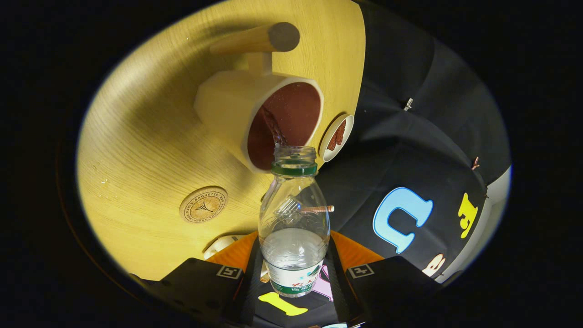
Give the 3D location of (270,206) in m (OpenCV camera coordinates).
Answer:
(-0.018, 0.029, 0.100)

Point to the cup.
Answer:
(268, 120)

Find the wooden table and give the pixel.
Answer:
(136, 150)

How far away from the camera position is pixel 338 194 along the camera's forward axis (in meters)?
0.623

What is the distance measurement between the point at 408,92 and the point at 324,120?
28.17 inches

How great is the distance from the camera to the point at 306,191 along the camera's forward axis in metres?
0.098

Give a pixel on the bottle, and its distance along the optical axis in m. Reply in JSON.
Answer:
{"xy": [294, 228], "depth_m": 0.095}

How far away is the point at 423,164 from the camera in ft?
1.978

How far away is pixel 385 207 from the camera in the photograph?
0.558 metres

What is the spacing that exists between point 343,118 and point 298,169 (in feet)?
1.412

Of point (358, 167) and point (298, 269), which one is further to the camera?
point (358, 167)

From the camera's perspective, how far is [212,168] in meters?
0.194

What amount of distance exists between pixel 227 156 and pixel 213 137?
0.156ft

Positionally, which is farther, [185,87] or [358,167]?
[358,167]

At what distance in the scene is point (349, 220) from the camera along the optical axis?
0.566 metres

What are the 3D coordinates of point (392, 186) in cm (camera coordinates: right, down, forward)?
(45.6, 8.6, 59.4)

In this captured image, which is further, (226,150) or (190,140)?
(226,150)

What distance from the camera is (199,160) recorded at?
167 mm

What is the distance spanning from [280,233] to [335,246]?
0.048m

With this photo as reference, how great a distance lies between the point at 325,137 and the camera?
448mm
